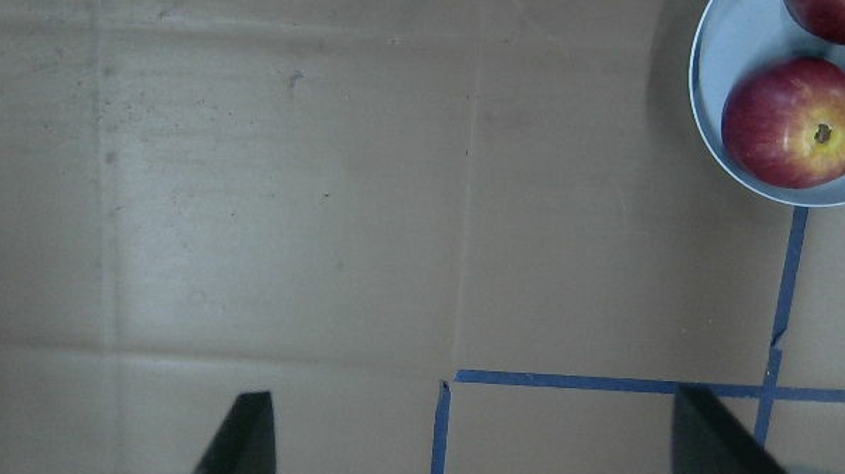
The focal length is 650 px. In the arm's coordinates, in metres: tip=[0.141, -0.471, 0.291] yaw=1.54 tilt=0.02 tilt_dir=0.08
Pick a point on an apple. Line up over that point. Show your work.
Apple: at (795, 116)
Going straight down, the gripper lands at: (441, 202)
Offset right in the picture: about 0.201 m
Offset up in the picture: about 0.057 m
Picture right, in the arm's axes = (cos(yaw), sin(yaw)) = (cos(1.54), sin(1.54)) = (0.031, 1.000)
Picture up, in the arm's axes = (-sin(yaw), cos(yaw)) = (-1.000, 0.031)
Move = offset right * picture right + offset up * picture up = 0.201 * (0.031, 1.000) + 0.057 * (-1.000, 0.031) = (-0.051, 0.203) m
Goal = tip + move = (0.141, -0.471) + (-0.051, 0.203) = (0.090, -0.268) m
Length of the move = sqrt((-0.051)^2 + 0.203^2) = 0.209 m
Lined up already (within 0.02 m)? 0.209 >= 0.02, so no
